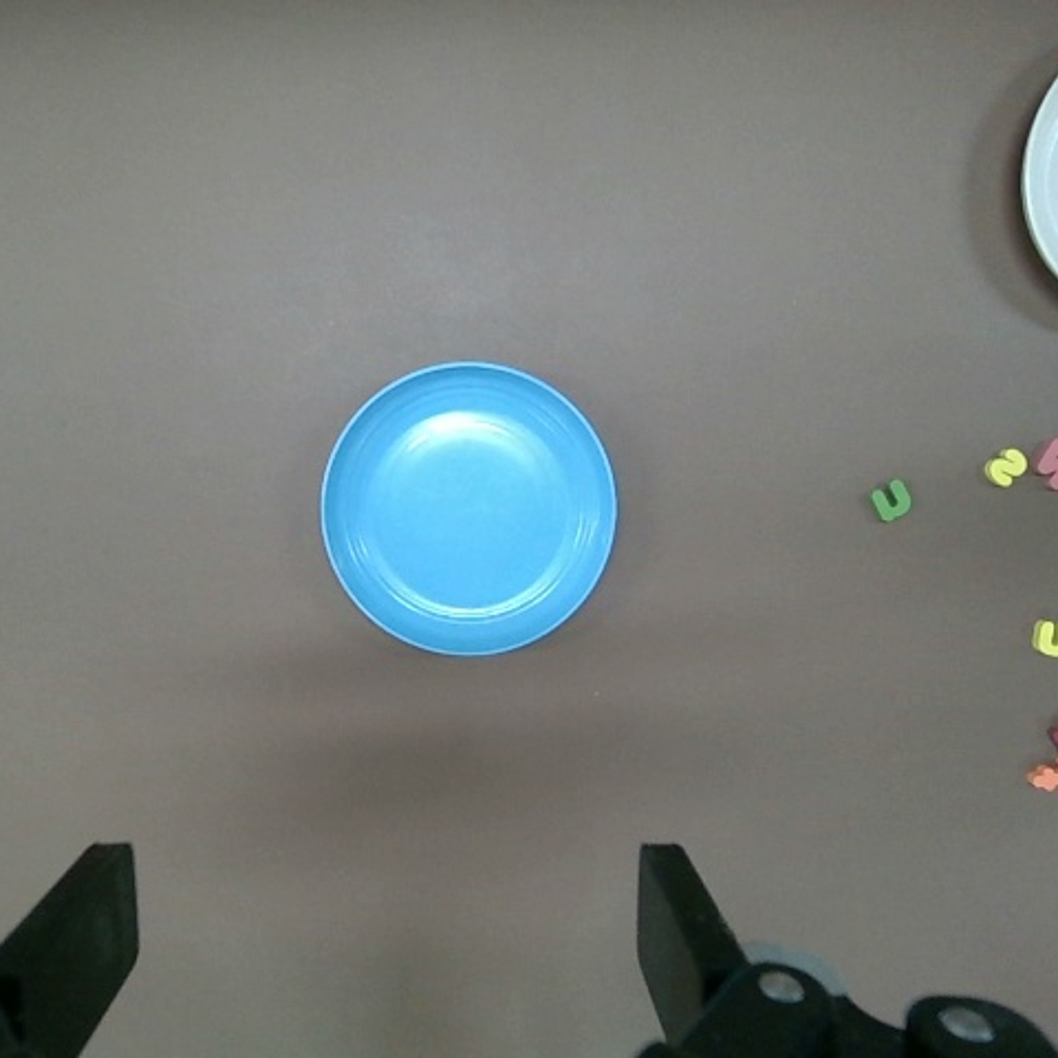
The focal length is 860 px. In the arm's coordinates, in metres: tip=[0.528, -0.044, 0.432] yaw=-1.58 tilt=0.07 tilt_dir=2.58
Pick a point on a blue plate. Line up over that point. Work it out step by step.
Blue plate: at (468, 508)
Going straight down, the gripper lands at: (451, 536)
Offset right in the picture ≈ 0.011 m
Offset up in the picture ≈ 0.020 m
Picture right, in the arm's axes = (cos(yaw), sin(yaw)) = (cos(-1.58), sin(-1.58)) = (-0.009, -1.000)
Picture up, in the arm's axes = (-sin(yaw), cos(yaw)) = (1.000, -0.009)
Move = offset right × picture right + offset up × picture up = 0.011 × (-0.009, -1.000) + 0.020 × (1.000, -0.009) = (0.020, -0.011) m
New position = tip + move = (0.528, -0.044) + (0.020, -0.011) = (0.548, -0.055) m
Distance to move = √(0.020² + (-0.011)²) = 0.023 m
Lined up before moving (within 0.02 m)? 0.023 ≥ 0.02, so no
